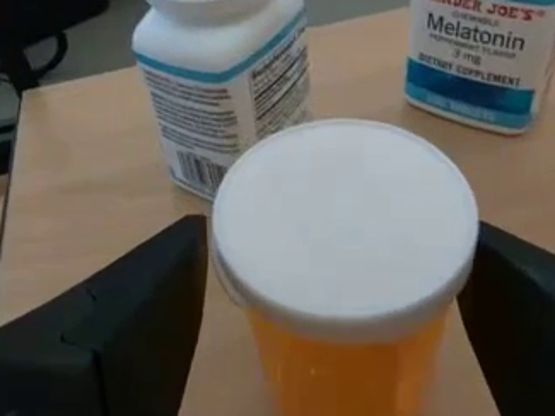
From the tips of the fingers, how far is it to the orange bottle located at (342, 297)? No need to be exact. That's about 3 centimetres.
